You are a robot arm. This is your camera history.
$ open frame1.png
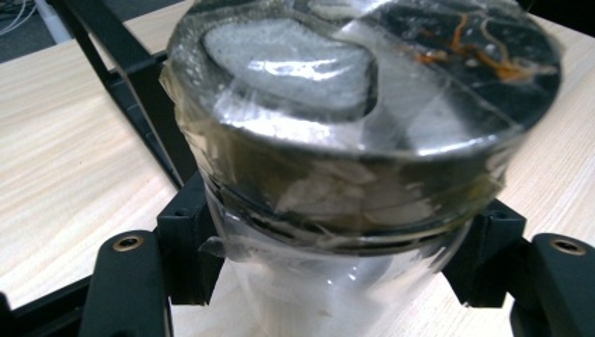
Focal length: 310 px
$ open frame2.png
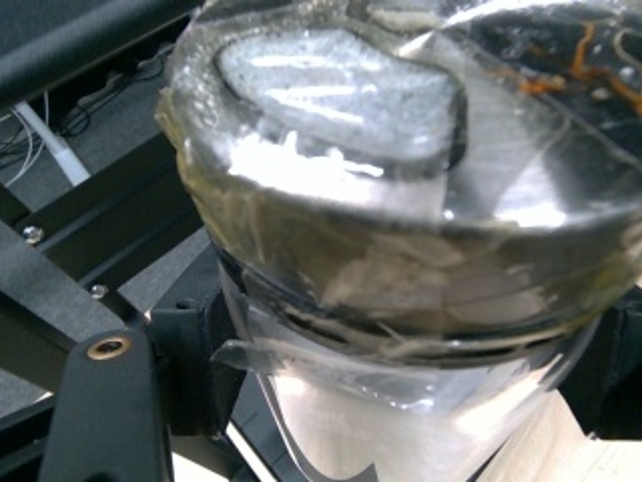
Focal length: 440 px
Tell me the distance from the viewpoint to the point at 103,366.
about 65 mm
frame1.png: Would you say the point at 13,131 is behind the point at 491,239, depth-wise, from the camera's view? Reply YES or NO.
YES
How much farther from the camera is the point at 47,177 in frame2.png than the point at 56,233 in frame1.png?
1355 mm
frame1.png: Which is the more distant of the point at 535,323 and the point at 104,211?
the point at 104,211
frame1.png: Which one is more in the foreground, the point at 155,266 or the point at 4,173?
the point at 155,266
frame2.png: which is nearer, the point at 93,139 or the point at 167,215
the point at 167,215
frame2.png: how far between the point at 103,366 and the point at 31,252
about 1580 mm
